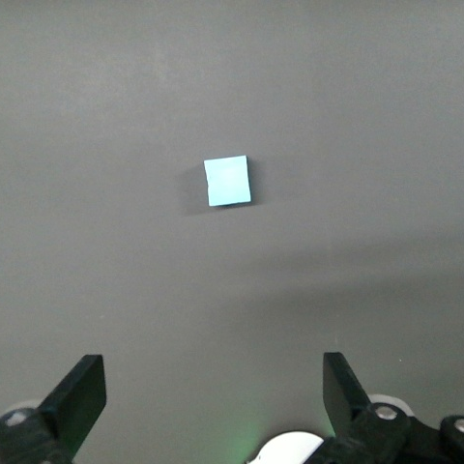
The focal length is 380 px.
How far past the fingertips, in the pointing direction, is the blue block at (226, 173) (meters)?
For the fingertips to be even with the blue block at (226, 173), the arm must advance 0.356 meters.

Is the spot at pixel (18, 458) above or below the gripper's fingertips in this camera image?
In the camera image, the spot at pixel (18, 458) is below the gripper's fingertips.

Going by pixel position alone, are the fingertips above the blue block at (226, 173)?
No.

